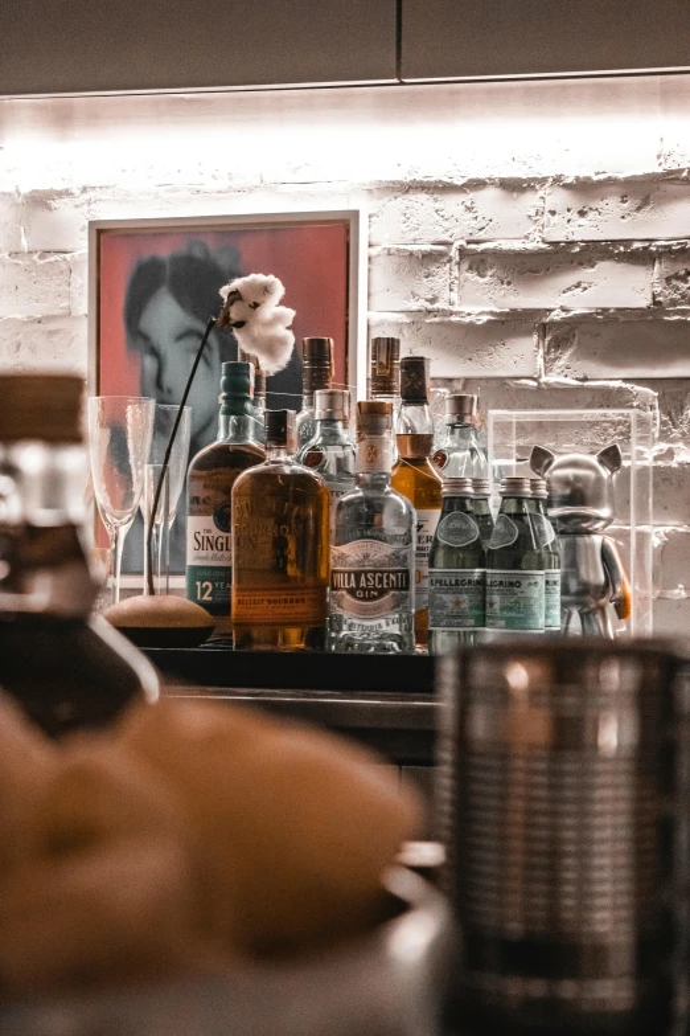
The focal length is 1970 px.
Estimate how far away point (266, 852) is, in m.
0.931
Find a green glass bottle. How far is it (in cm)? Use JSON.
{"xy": [456, 572], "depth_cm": 194.1}
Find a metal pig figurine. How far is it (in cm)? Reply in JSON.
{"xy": [586, 537], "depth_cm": 202.8}
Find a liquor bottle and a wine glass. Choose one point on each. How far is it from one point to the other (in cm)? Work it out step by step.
Liquor bottle: at (418, 478), depth ~ 207.8 cm
Wine glass: at (118, 465), depth ~ 209.0 cm
Offset across the image ~ 31.7 cm
Depth offset = 209.0 - 207.8 = 1.2 cm
Straight-line distance = sqrt(offset across the image**2 + depth offset**2) = sqrt(31.7**2 + 1.2**2) = 31.7 cm
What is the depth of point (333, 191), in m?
2.801
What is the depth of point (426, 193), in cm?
277.6
